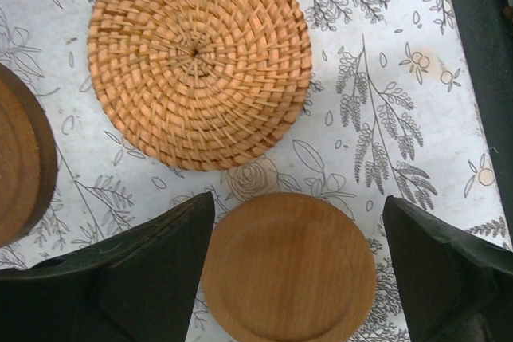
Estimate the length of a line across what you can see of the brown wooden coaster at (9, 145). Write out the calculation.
Actual span ≈ 8.7 cm
Edges: (10, 71), (10, 241)
Span in the image = 241 - 71 = 170 px
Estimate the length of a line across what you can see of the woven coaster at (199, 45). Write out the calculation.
Actual span ≈ 10.6 cm
Edges: (90, 69), (310, 69)
Span in the image = 310 - 90 = 220 px
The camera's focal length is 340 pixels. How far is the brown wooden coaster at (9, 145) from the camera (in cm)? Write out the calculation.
Distance = focal length · actual span / span in the image = 340 · 8.7 / 170 = 17.4 cm
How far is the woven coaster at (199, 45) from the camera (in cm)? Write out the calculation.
Distance = focal length · actual span / span in the image = 340 · 10.6 / 220 = 16.4 cm
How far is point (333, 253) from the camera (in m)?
0.17
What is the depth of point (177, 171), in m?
0.17
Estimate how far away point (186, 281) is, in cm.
11.4
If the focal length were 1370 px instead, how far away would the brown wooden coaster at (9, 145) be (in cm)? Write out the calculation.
Distance = focal length · actual span / span in the image = 1370 · 8.7 / 170 = 70.1 cm
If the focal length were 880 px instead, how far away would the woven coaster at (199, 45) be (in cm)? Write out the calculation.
Distance = focal length · actual span / span in the image = 880 · 10.6 / 220 = 42.4 cm
